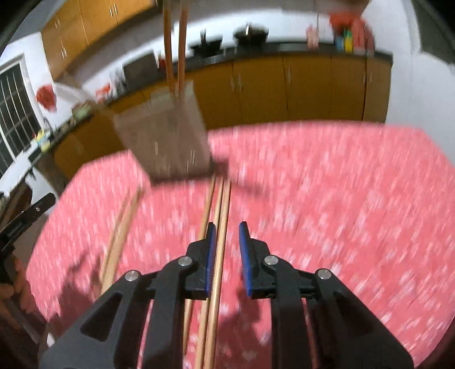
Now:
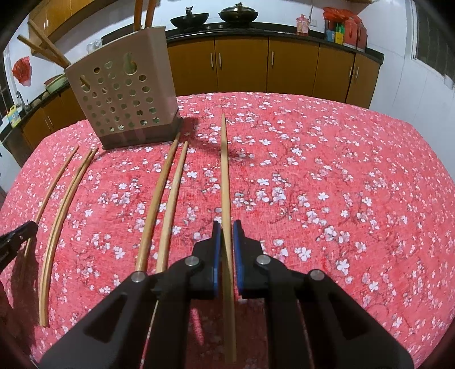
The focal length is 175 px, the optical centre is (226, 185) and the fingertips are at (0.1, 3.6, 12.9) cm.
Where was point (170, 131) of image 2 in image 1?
[206, 169]
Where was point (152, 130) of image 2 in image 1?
[193, 170]
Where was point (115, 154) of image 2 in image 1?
[164, 188]
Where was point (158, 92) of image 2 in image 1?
[194, 141]
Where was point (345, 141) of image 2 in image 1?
[349, 165]
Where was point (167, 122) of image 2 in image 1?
[204, 165]
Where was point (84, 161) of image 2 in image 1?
[135, 192]
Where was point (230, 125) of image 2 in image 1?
[254, 161]
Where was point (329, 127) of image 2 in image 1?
[337, 152]
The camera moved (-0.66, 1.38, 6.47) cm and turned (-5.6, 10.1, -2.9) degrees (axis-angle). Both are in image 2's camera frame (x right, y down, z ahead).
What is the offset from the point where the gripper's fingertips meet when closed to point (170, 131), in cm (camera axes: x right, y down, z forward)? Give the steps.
Same point in image 1: (206, 169)
Lens distortion: too large to triangulate
Depth ≈ 20.8 cm
Right of the camera ≈ -7.2 cm
Down from the camera ≈ -6.8 cm
From the fingertips = (right, down, depth) - fingertips = (-7.2, -6.8, 20.8) - (0.1, 3.6, 12.9) = (-7.3, -10.4, 7.9) cm
Would the fingertips close on that exact spot? no
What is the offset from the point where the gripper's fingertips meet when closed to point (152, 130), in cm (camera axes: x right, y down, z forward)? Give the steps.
Same point in image 1: (193, 170)
Lens distortion: too large to triangulate
Depth ≈ 20.3 cm
Right of the camera ≈ -9.5 cm
Down from the camera ≈ -7.1 cm
From the fingertips = (right, down, depth) - fingertips = (-9.5, -7.1, 20.3) - (0.1, 3.6, 12.9) = (-9.6, -10.7, 7.4) cm
Would the fingertips close on that exact spot? no
